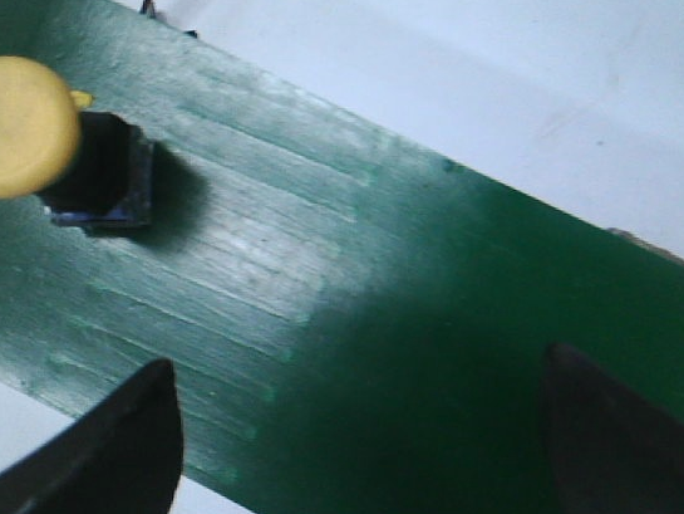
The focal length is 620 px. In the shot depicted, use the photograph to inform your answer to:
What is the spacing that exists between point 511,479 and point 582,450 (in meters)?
0.136

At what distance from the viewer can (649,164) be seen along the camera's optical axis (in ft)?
0.983

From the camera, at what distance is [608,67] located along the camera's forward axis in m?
0.305

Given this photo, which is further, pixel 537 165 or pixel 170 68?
pixel 537 165

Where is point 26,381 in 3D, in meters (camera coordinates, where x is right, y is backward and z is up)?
(-0.113, -0.227, -0.044)

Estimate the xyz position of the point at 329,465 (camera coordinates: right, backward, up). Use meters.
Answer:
(-0.004, -0.224, -0.074)

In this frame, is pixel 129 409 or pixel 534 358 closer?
pixel 129 409

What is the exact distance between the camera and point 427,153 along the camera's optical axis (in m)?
0.232

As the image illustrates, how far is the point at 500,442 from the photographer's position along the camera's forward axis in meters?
0.223

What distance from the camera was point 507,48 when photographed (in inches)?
12.10

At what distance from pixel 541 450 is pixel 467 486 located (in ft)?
0.096

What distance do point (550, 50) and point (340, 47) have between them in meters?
0.105

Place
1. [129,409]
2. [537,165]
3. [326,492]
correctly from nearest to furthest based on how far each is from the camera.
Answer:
[129,409] < [326,492] < [537,165]

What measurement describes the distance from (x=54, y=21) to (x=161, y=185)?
0.249 ft

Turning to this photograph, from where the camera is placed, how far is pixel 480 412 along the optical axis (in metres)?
0.224

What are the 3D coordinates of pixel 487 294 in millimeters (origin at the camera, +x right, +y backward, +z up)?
(54, -227, -14)

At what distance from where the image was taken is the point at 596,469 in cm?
9.3

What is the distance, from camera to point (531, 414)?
224 mm

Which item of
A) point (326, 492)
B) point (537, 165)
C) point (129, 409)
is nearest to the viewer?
point (129, 409)

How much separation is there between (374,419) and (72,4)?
193 mm

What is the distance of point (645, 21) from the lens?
308 mm

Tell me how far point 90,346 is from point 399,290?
0.113 metres

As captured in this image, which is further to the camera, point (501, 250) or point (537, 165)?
point (537, 165)
